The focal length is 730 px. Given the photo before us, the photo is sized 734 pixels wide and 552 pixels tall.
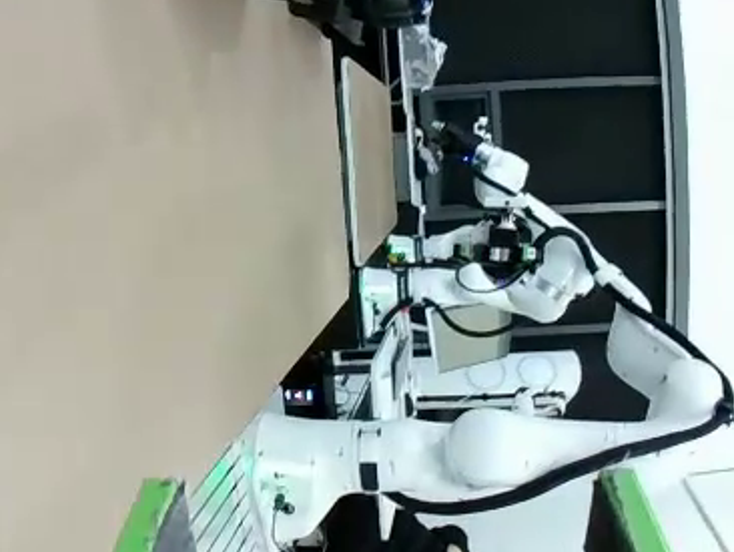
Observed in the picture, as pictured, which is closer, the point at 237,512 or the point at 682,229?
the point at 237,512

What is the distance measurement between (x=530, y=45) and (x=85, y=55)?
15.904 feet

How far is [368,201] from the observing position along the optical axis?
2245mm

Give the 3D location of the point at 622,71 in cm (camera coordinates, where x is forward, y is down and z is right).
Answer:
(469.8, -142.6, 176.1)

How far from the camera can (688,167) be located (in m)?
4.376

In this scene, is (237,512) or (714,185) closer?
(237,512)

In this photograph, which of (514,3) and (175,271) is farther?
(514,3)

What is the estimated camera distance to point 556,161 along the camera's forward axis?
4.890 metres

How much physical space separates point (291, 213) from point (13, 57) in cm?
55.1

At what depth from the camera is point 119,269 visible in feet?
1.366

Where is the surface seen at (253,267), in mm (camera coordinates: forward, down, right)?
(686, -8, -108)

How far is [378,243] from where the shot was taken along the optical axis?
250.1 cm

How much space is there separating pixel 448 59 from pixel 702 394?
4.283 m

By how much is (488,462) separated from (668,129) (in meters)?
4.253

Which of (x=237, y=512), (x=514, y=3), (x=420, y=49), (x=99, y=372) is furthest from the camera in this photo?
(x=514, y=3)

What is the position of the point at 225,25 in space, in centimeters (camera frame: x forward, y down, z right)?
(62.4, -22.6, -12.9)

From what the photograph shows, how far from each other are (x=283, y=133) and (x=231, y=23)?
0.205 m

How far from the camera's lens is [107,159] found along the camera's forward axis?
0.404 m

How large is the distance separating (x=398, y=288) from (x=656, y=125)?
3322mm

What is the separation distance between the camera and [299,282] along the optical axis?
2.828 feet

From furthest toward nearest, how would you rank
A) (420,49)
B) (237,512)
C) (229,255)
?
(420,49)
(237,512)
(229,255)

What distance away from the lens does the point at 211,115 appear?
1.928ft

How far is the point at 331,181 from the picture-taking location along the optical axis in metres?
1.113
